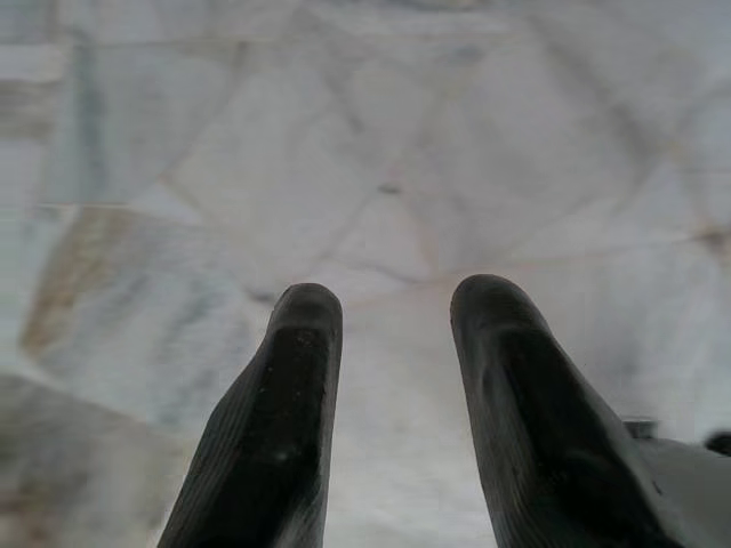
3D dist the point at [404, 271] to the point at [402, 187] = 14.2 cm.
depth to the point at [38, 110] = 88.1 cm.
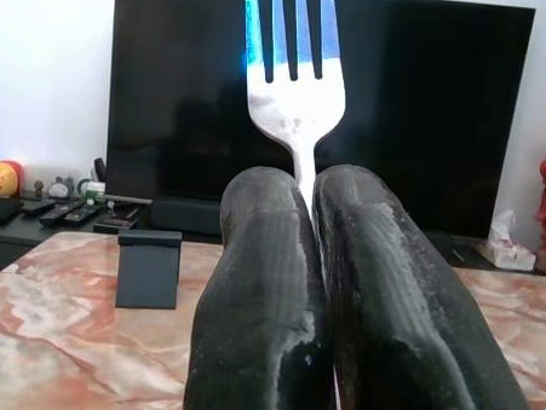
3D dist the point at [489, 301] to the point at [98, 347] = 49.0 cm.
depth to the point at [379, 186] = 8.7 cm.
